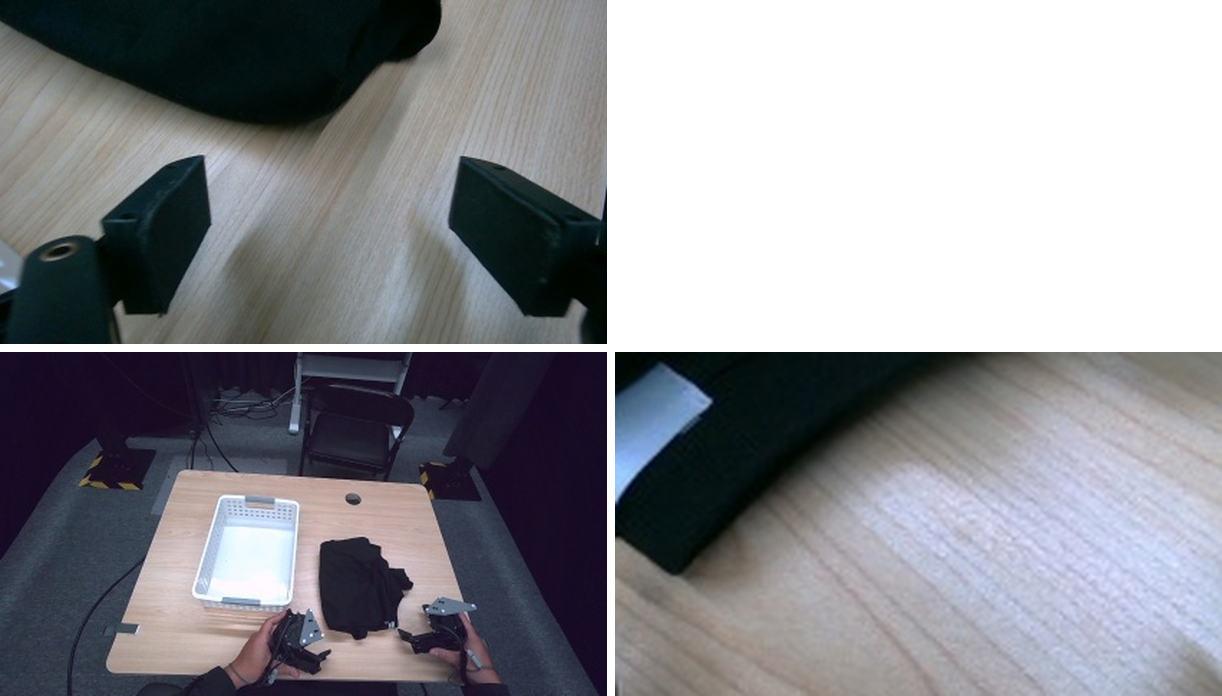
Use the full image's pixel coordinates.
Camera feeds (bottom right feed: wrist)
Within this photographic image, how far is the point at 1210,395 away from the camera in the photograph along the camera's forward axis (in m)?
0.127

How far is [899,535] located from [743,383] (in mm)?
33

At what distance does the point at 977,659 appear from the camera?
103 millimetres

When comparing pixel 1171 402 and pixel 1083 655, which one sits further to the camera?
pixel 1171 402

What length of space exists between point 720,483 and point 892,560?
28 millimetres

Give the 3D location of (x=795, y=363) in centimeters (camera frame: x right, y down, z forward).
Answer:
(-1.9, -2.4, 10.6)

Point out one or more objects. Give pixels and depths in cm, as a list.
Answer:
- label (616, 444): 9.6 cm

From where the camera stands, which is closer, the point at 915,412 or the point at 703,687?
the point at 703,687

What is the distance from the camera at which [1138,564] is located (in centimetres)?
11.1

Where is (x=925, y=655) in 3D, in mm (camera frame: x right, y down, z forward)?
(1, 19, 102)

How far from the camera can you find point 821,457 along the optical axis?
0.116 meters

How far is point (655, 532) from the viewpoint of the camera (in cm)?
9.8

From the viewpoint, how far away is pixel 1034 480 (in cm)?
11.7

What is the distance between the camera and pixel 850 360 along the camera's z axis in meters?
0.109

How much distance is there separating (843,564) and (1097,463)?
4.5 centimetres

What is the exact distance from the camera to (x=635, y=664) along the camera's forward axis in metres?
0.099
